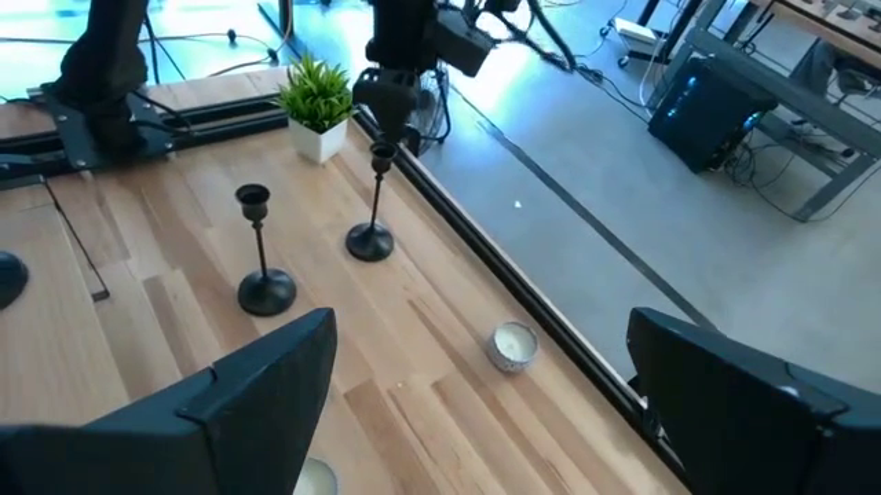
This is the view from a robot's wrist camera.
axial distance tip to the candle holder near (x=14, y=270) - 22.1 cm.
L/R of the candle holder near (x=14, y=270) w.r.t. gripper - Left.
